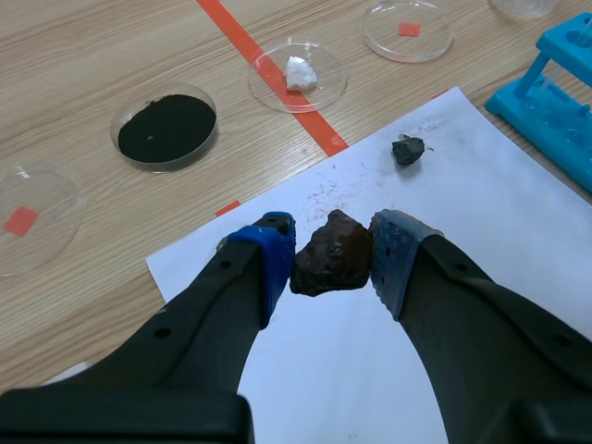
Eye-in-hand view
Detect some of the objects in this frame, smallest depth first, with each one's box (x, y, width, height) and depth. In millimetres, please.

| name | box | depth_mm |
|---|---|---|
| white paper sheet | [43, 362, 49, 23] | 213 |
| white paper sheet | [147, 89, 445, 355] | 222 |
| petri dish | [0, 166, 83, 111] | 277 |
| small black rock | [392, 137, 33, 29] | 279 |
| blue test tube rack | [486, 13, 106, 179] | 283 |
| black powder | [118, 94, 98, 69] | 308 |
| petri dish | [110, 83, 108, 90] | 308 |
| white rock | [284, 56, 33, 36] | 321 |
| petri dish | [247, 38, 101, 76] | 335 |
| petri dish | [363, 1, 91, 62] | 370 |

